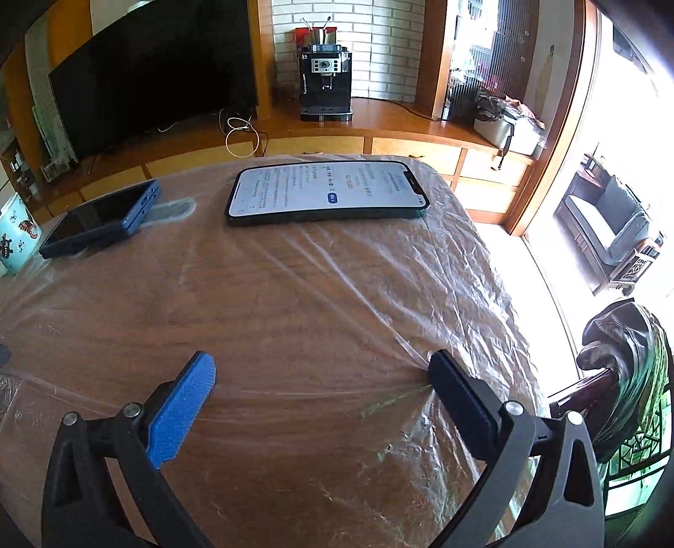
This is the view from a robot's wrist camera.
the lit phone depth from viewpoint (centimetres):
17.6
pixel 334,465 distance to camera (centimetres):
8.7
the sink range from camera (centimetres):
No sink in this image.
